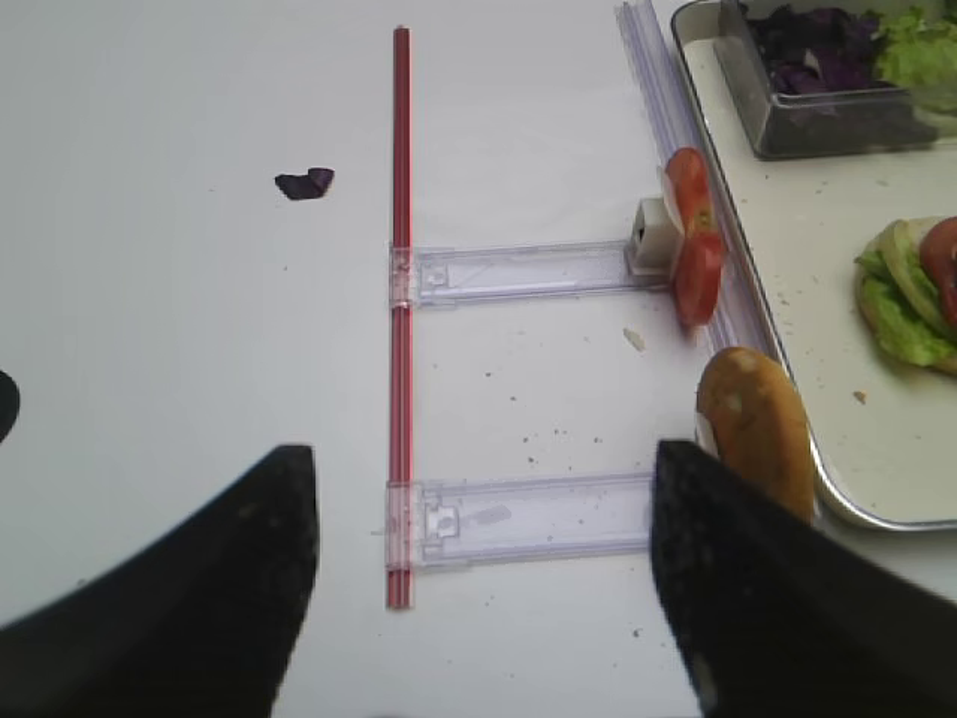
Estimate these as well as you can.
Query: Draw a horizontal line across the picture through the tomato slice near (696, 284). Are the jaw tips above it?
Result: no
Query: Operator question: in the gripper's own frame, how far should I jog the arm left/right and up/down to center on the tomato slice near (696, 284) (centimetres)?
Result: right by 10.5 centimetres, down by 4.1 centimetres
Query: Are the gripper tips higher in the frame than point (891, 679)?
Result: yes
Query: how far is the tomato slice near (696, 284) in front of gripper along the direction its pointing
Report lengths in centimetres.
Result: 23.1 centimetres
